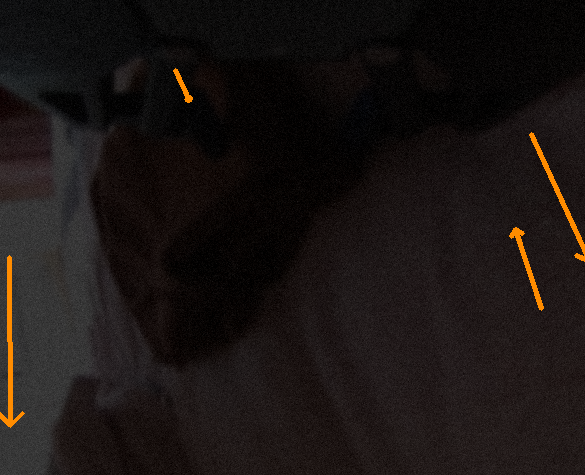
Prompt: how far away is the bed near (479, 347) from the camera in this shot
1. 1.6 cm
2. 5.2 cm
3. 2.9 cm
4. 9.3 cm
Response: 4

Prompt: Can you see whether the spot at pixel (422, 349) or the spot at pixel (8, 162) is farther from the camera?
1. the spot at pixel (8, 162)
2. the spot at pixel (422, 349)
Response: 1

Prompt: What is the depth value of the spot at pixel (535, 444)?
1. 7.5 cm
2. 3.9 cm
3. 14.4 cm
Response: 1

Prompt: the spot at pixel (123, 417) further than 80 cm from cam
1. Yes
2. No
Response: 2

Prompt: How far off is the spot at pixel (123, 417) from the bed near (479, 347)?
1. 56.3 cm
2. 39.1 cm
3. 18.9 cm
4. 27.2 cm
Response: 2

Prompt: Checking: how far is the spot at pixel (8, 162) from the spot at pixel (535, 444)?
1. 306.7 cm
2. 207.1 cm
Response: 2

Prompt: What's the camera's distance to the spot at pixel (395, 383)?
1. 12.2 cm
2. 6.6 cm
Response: 1

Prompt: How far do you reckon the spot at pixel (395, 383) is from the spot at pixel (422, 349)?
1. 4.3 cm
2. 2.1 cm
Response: 2

